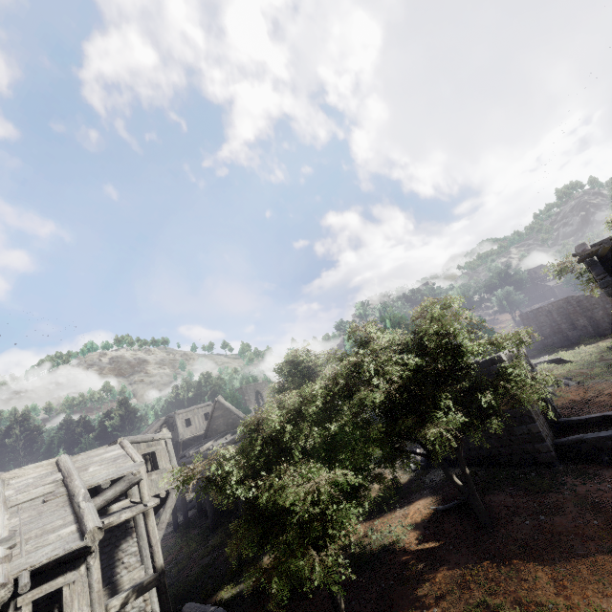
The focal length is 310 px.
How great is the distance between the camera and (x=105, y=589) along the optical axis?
13.1m

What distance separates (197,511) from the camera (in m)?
29.0

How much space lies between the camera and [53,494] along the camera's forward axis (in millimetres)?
11750

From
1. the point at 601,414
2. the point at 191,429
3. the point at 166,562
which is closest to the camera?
the point at 601,414

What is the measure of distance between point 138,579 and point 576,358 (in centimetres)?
4292

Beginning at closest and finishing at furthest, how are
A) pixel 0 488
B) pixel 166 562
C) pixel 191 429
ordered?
pixel 0 488 < pixel 166 562 < pixel 191 429

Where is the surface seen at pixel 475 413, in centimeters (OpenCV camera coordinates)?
(593, 376, 1069)

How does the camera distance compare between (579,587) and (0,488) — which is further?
(0,488)

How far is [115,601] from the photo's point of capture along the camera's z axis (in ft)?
38.1

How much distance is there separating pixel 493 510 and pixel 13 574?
50.5 ft

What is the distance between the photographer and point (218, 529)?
2133 cm

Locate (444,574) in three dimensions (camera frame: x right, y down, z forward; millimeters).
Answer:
(4494, 8725, 9953)

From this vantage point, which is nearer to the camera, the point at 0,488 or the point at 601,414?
the point at 0,488

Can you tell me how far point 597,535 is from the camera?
898 centimetres

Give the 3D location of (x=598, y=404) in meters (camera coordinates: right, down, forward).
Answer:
(18.29, 6.20, 19.16)

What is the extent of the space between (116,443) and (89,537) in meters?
6.86

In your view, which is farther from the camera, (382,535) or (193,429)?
(193,429)

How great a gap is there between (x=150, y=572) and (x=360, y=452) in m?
12.7

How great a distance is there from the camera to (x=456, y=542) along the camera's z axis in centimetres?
1098

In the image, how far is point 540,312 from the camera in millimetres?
41938

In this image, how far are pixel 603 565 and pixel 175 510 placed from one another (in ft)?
97.6

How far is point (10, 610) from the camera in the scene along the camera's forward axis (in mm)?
8523

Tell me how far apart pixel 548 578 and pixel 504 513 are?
3.12 meters
